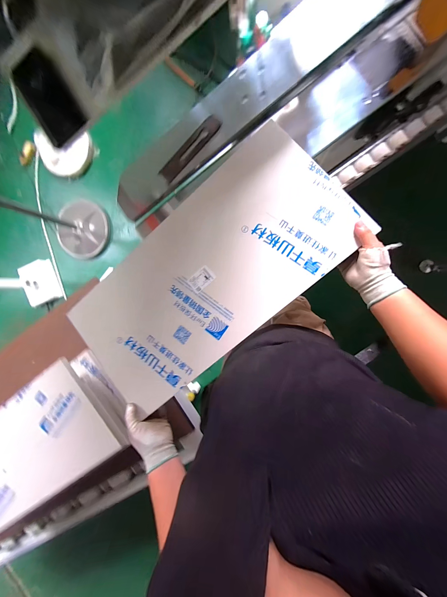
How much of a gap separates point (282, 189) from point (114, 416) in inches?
31.49

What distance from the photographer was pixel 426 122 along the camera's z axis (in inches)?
17.00

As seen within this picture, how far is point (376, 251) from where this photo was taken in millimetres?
388

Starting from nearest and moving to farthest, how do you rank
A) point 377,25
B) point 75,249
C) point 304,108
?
point 377,25 < point 304,108 < point 75,249

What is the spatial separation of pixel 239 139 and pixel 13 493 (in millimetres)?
1264

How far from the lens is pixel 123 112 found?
143.8 centimetres

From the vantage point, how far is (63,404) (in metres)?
0.600

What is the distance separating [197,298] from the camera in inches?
18.87

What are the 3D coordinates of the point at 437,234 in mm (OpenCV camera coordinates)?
(1403, -420, 1346)

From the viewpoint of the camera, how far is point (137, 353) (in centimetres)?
50.5

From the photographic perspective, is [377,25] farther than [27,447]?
No

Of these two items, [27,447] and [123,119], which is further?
[123,119]

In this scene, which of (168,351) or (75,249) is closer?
(168,351)

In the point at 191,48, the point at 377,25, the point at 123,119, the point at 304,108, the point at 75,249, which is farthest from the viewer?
the point at 75,249

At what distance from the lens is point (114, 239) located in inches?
61.56

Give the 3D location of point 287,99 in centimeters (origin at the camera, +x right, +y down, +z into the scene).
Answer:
(14.5, -45.5, 46.8)

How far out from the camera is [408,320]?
1.168 ft

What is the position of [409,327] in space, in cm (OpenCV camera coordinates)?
(32.0, 5.1, 35.3)

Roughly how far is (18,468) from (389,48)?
4.948 feet

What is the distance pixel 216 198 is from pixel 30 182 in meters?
1.907

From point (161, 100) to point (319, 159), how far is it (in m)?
1.483

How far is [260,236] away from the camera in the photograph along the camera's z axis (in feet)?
1.485

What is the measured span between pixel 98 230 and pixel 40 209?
19.94 inches
